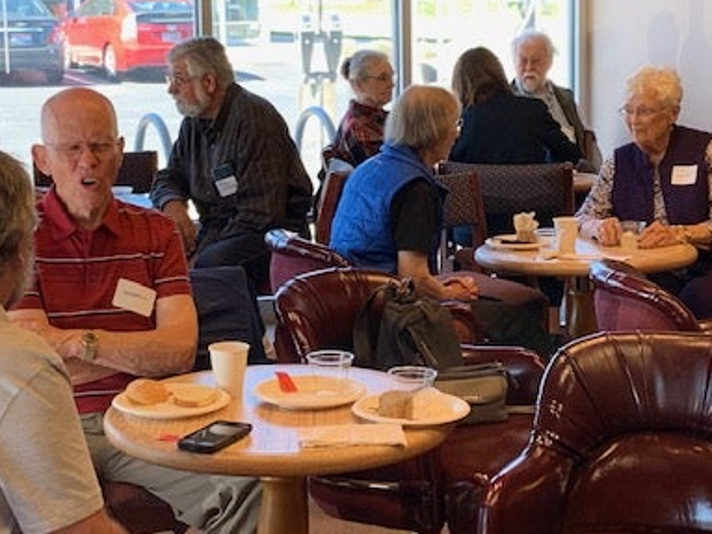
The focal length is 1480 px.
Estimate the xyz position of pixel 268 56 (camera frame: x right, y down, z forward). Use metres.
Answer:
(-0.50, -1.19, 8.38)

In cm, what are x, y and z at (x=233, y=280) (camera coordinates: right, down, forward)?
(-34, 4, 415)

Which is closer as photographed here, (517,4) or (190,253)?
(190,253)

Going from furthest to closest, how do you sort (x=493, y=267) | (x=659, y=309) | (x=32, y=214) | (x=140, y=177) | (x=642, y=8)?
(x=642, y=8), (x=140, y=177), (x=493, y=267), (x=659, y=309), (x=32, y=214)

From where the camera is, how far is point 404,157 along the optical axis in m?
4.85

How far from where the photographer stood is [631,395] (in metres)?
3.32

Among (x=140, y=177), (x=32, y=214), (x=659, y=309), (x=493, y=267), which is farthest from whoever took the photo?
(x=140, y=177)

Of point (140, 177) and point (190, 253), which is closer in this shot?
point (190, 253)

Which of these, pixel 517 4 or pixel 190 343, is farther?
pixel 517 4

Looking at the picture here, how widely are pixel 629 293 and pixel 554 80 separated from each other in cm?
519

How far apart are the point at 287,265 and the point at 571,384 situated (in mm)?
1558

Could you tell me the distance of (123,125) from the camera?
819 cm

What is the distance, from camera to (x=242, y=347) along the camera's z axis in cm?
334

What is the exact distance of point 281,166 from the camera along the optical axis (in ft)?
18.1

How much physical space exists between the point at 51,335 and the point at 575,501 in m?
1.28

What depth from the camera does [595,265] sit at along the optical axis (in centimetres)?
442

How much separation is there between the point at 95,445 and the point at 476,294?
6.34 ft

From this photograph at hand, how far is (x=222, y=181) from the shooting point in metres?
5.55

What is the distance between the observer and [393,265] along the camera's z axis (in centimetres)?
490

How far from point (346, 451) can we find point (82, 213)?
112cm

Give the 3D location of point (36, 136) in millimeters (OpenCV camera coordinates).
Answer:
(-1679, -684, 7813)

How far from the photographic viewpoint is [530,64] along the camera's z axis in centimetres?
790

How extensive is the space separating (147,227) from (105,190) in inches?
5.6
